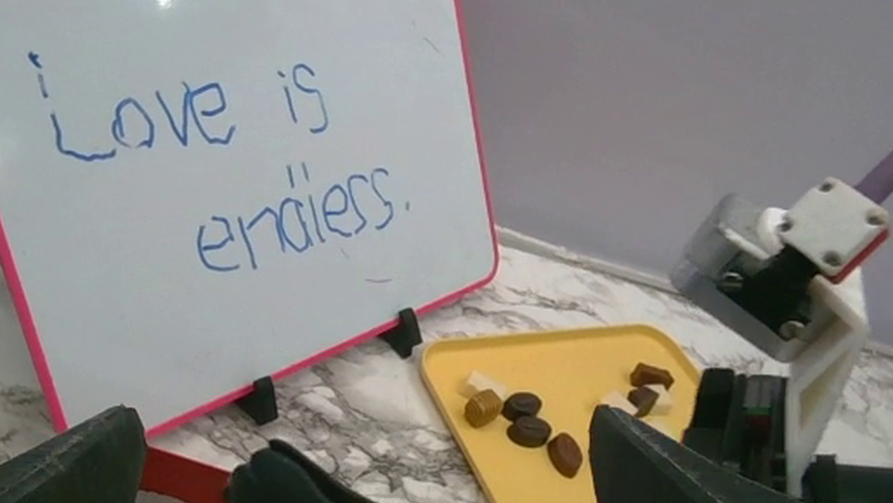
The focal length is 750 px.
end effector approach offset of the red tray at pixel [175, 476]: 13.1 cm
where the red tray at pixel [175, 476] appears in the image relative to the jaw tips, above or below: below
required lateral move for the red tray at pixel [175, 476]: left
